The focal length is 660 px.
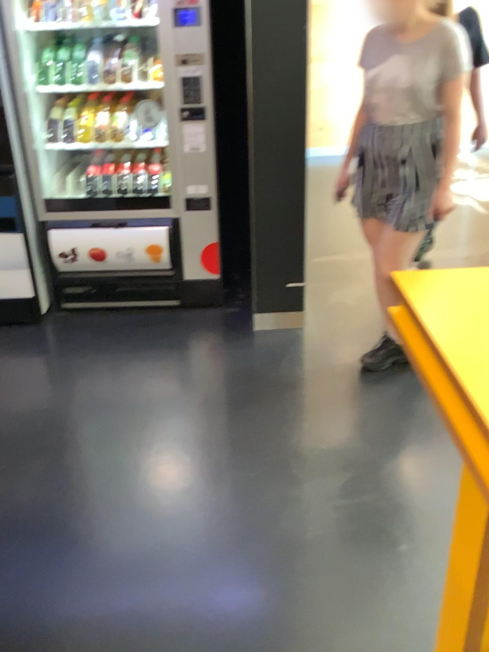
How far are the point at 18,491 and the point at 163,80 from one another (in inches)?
73.1

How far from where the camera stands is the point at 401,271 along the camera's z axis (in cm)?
203

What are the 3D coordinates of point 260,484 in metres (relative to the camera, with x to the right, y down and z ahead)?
(0.05, 0.53, 2.24)

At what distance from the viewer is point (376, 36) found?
2.40 metres

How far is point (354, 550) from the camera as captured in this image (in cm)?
198

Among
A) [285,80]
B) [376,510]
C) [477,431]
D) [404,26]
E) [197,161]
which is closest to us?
[477,431]

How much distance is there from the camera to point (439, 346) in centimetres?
127

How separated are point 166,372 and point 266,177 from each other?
0.96 meters

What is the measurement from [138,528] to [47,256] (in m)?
1.68

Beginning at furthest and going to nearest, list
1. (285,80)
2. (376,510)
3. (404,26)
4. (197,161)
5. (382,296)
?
(197,161) > (382,296) > (285,80) > (404,26) > (376,510)

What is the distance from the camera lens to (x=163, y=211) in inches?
128

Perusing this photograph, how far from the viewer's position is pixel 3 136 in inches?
118

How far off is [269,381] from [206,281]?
0.87 metres

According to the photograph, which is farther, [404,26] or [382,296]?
[382,296]

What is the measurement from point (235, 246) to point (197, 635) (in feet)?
8.18

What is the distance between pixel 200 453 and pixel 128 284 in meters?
1.33

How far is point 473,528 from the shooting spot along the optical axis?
1150 mm

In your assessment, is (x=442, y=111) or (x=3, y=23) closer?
(x=442, y=111)

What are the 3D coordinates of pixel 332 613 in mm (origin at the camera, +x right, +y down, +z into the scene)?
(233, 763, 1787)

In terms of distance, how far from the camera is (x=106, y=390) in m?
2.78

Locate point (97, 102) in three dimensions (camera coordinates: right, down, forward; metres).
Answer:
(-0.74, -1.13, 3.27)

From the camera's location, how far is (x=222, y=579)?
1895 millimetres
